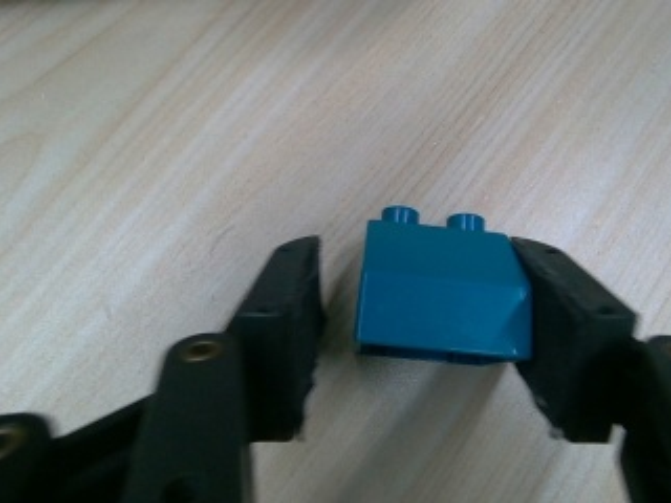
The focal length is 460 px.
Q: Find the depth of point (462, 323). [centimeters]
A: About 7.2 centimeters
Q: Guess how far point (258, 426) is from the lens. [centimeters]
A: About 7.4 centimeters
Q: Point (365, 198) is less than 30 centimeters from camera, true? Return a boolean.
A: True
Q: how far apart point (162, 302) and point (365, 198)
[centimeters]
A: About 5.8 centimeters
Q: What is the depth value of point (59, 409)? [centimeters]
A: About 11.1 centimeters
